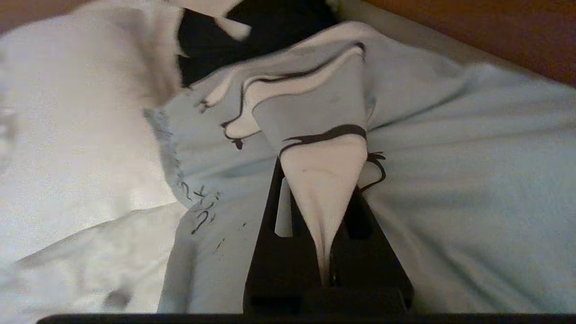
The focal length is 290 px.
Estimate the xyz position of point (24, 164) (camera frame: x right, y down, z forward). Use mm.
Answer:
(-508, 0, 557)

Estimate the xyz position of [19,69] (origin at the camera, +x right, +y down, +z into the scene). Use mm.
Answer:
(-657, -233, 707)

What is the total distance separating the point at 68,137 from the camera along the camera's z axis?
57.5 centimetres

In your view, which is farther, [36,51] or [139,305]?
[36,51]

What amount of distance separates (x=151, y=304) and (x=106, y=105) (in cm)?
41.8

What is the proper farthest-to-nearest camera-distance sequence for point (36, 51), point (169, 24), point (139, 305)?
1. point (169, 24)
2. point (36, 51)
3. point (139, 305)

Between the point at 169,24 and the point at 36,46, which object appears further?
the point at 169,24

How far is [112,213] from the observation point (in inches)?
22.33

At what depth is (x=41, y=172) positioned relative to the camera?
0.553m

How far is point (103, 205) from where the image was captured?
56.2 centimetres

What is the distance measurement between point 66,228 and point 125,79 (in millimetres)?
348

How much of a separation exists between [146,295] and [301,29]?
691 mm

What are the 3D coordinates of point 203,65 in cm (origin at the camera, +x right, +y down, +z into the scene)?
(-22.9, -27.1, 78.7)

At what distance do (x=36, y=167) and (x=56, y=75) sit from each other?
0.244 metres

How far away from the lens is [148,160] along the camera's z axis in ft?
1.902

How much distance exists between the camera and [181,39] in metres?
0.872

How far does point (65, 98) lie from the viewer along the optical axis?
0.623 meters

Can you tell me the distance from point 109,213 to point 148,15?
0.730 meters

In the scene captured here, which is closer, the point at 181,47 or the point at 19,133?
the point at 19,133

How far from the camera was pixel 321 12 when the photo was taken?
77.8 centimetres

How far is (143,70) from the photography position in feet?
2.405

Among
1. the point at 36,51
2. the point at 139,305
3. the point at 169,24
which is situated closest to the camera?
the point at 139,305

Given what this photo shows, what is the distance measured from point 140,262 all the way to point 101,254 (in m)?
0.102
